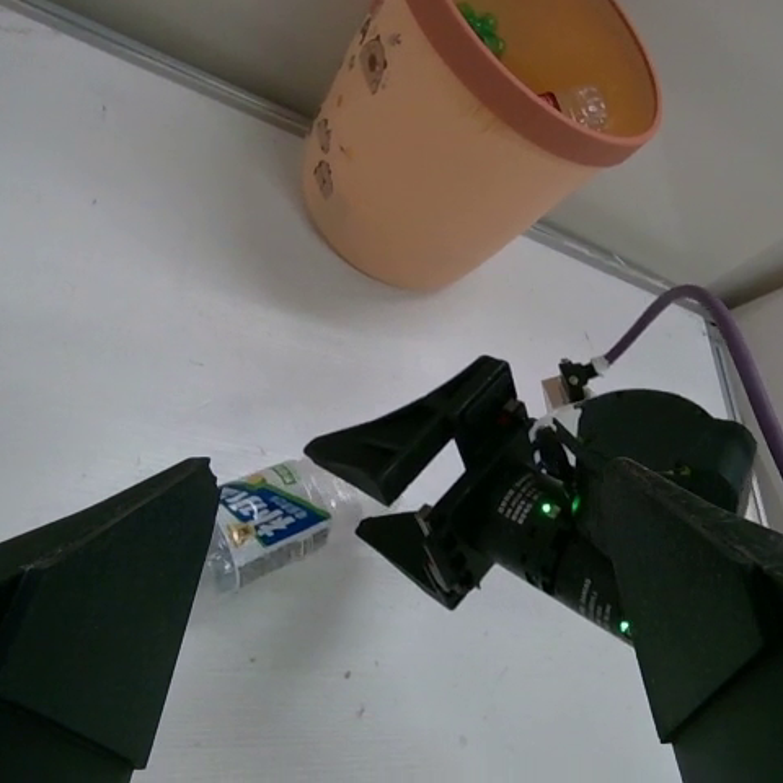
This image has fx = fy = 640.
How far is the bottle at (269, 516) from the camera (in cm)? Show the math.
Real size ≈ 6.2 cm
Edges: (249, 475), (292, 561)
Size in the image = √((292 - 249)² + (561 - 475)²) = 96 px
Distance from the camera = focal length × real size / size in the image = 640 × 6.2 / 96 = 41.3 cm
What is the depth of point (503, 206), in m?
0.502
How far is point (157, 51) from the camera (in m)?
0.576
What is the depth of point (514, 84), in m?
0.403
